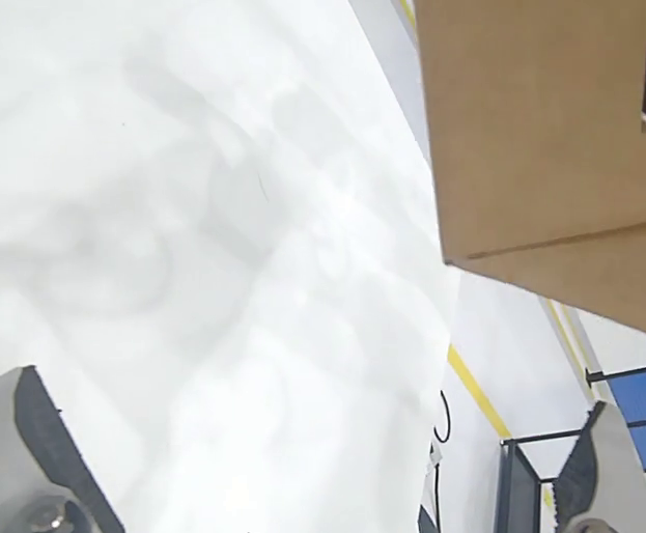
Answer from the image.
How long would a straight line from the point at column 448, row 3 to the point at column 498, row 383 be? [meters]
Measured in 3D, the distance from the point at column 448, row 3 to the point at column 498, row 383 is 2.466m.
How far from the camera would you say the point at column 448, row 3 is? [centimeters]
In this image, the depth of the point at column 448, row 3 is roughly 9.3cm.
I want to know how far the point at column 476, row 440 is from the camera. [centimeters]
The distance between the lens and the point at column 476, row 440 is 198.6cm.
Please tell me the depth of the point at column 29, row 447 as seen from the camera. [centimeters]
The point at column 29, row 447 appears at a camera distance of 7.9cm.
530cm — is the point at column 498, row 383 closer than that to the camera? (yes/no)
yes
